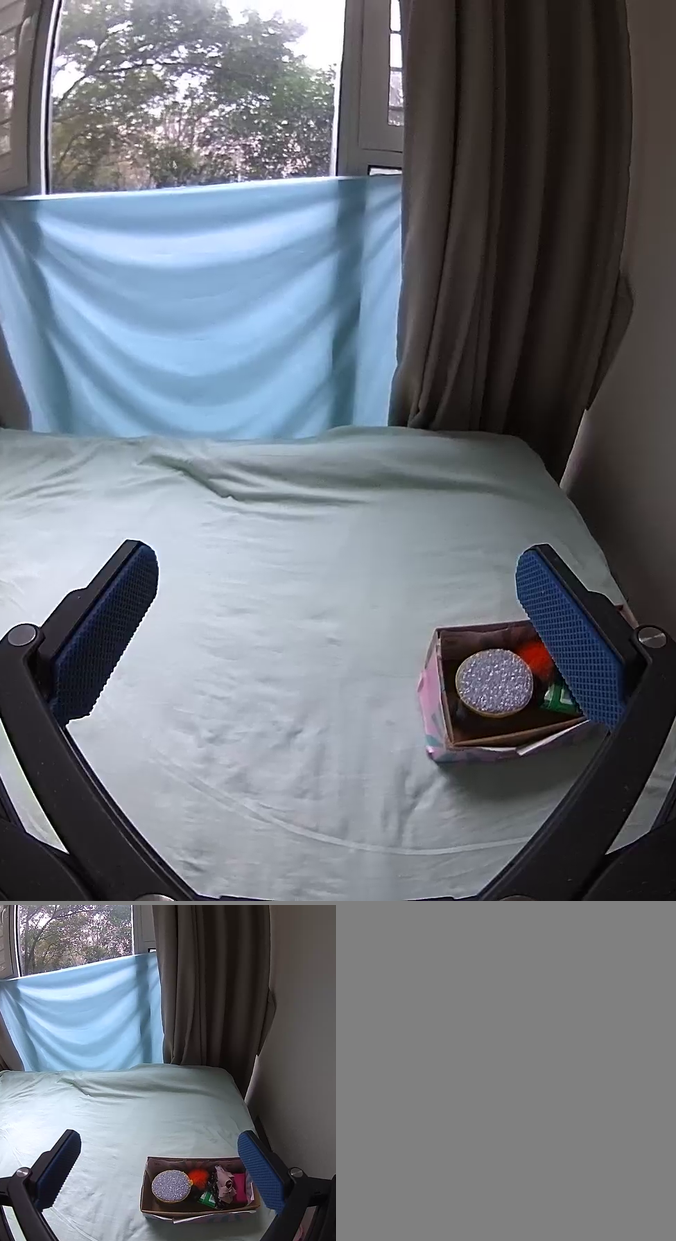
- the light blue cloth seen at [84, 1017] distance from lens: 1046 millimeters.
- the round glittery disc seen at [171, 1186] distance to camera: 427 millimeters.
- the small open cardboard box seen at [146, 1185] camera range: 448 millimeters.
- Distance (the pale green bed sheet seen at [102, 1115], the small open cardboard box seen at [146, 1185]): 398 millimeters.
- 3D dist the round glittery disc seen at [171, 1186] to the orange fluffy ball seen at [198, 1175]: 91 millimeters.
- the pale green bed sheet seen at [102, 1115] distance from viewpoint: 752 millimeters.
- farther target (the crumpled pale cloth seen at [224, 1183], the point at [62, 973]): The point at [62, 973].
